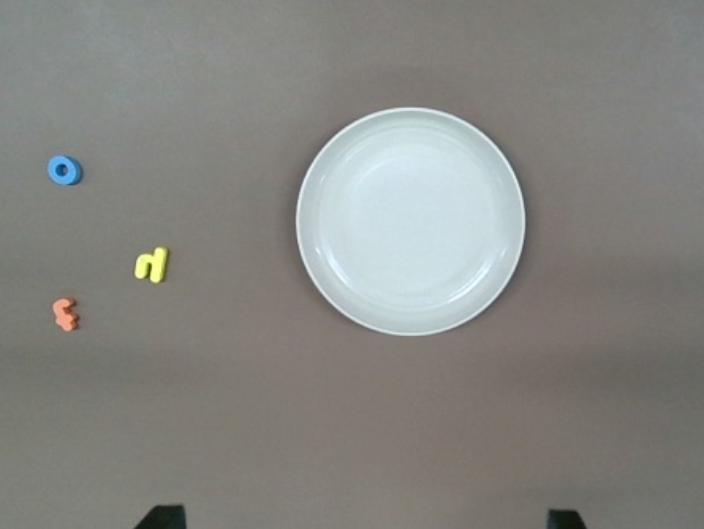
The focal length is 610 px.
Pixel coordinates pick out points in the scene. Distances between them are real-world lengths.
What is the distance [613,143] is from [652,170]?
0.143 feet

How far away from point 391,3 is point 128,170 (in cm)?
27.2

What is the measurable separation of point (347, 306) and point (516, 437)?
0.706 ft

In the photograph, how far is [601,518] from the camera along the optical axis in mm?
595

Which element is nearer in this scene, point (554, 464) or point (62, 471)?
point (554, 464)

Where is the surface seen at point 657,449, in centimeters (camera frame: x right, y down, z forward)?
(30.4, 18.4, 57.3)

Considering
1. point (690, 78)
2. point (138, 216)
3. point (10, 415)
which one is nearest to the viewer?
point (690, 78)

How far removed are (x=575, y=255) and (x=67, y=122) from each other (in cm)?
46.8

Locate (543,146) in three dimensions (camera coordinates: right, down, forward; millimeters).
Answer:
(168, -103, 528)

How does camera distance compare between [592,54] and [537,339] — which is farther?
[537,339]

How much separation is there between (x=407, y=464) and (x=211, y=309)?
24.7 centimetres

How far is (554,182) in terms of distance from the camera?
0.53 m

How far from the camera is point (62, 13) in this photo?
55.1cm

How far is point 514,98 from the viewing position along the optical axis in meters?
0.52

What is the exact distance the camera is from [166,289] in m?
0.59

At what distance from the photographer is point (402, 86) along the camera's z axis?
53.1 cm

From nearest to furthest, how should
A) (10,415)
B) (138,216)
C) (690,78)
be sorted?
(690,78), (138,216), (10,415)

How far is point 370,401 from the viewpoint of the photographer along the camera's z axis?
596mm

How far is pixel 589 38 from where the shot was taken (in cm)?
50.6

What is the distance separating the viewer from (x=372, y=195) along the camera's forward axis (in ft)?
1.80

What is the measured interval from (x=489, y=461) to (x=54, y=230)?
0.47m

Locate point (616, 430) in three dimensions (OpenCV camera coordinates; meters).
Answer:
(0.261, 0.163, 0.573)

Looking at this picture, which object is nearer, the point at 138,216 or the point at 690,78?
the point at 690,78
